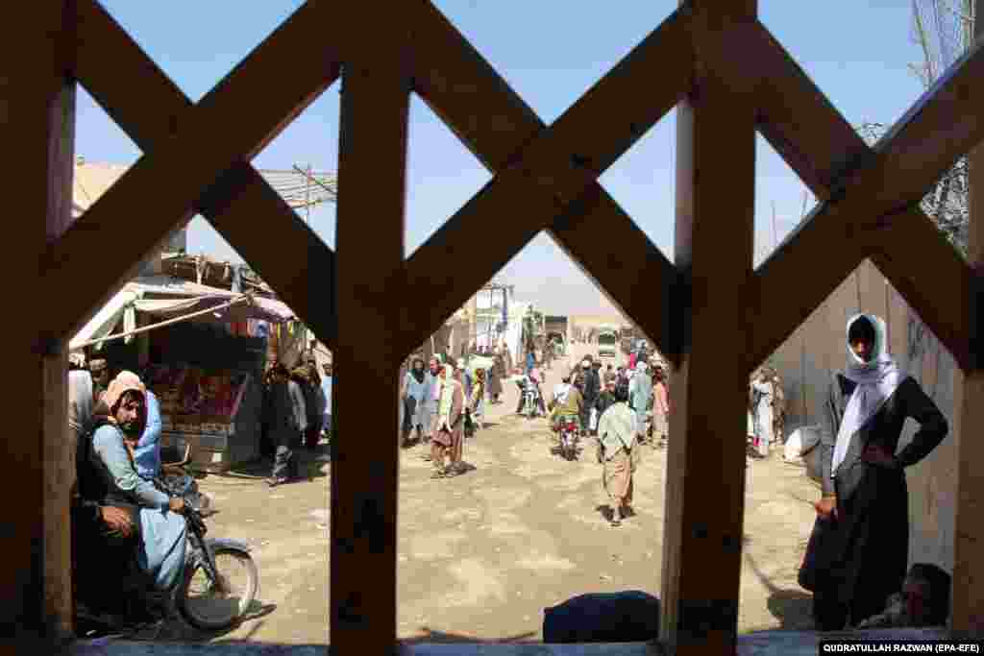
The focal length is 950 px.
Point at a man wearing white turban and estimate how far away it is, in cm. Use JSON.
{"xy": [865, 480], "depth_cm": 416.5}
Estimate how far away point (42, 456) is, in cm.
245.6
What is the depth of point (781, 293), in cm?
249.0
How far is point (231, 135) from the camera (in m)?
2.46
